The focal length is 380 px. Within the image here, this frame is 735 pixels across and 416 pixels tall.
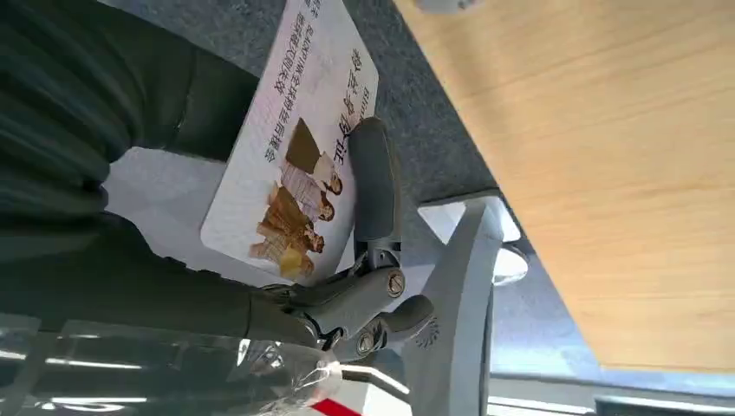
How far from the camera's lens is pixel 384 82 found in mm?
947

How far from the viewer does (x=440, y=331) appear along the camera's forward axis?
102.8cm
